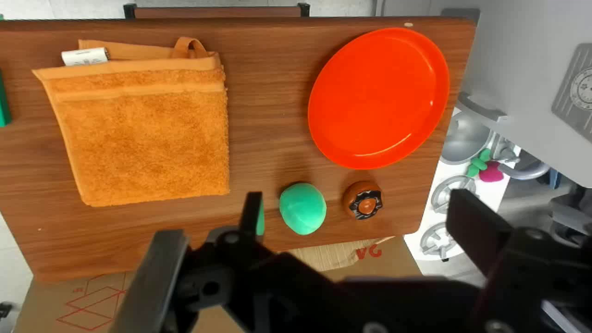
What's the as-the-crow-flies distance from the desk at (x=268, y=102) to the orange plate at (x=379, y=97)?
5.7 inches.
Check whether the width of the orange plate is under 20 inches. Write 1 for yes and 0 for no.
1
